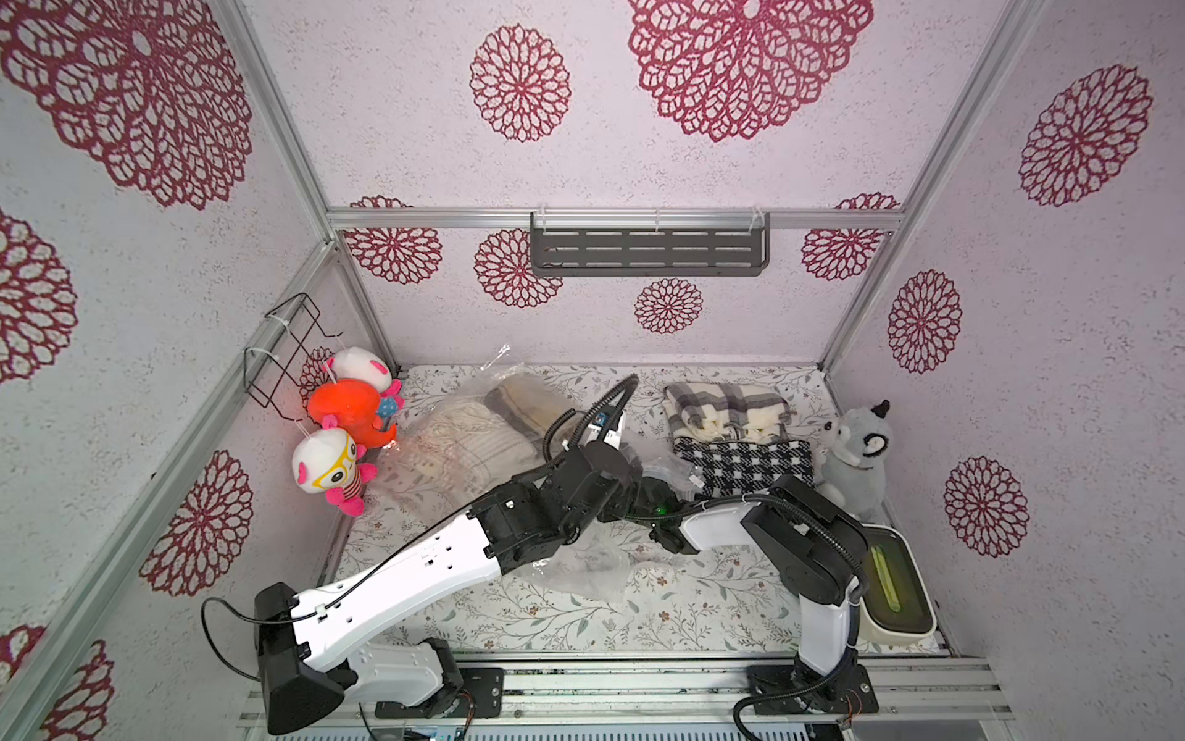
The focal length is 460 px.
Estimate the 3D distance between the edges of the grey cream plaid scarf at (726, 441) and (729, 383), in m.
0.157
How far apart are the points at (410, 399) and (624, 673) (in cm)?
80.1
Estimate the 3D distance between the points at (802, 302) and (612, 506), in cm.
82.4
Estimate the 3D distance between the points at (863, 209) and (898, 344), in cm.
30.0
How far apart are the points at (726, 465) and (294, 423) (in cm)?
81.0
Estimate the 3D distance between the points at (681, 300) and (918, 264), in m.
0.487
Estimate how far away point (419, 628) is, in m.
0.825
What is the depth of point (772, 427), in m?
1.039
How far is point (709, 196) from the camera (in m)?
0.931
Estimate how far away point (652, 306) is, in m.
1.145
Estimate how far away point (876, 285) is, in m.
1.054
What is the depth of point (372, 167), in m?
0.878
